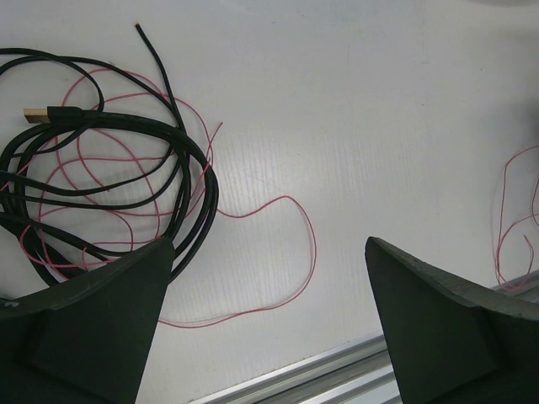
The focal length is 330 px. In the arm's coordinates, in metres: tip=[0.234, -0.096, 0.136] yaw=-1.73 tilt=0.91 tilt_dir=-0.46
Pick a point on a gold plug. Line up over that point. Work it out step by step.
Gold plug: pixel (41, 114)
Where the gripper would land: (214, 223)
Gap right in the image ≈ -0.110 m
Gap up in the image ≈ 0.072 m
Image right, in the arm's axes = (cos(yaw), sin(yaw)) = (cos(-1.73), sin(-1.73)) = (-0.159, -0.987)
Image up, in the arm's axes = (-sin(yaw), cos(yaw)) = (0.987, -0.159)
Move = gap right · image right + gap up · image up = -0.110 · (-0.159, -0.987) + 0.072 · (0.987, -0.159) = (0.089, 0.097) m
Goal = tip + move = (0.234, -0.096) + (0.089, 0.097) = (0.323, 0.001) m
Distance to move = √(0.089² + 0.097²) = 0.132 m
Lined up before moving (within 0.02 m)? 0.132 ≥ 0.02, so no
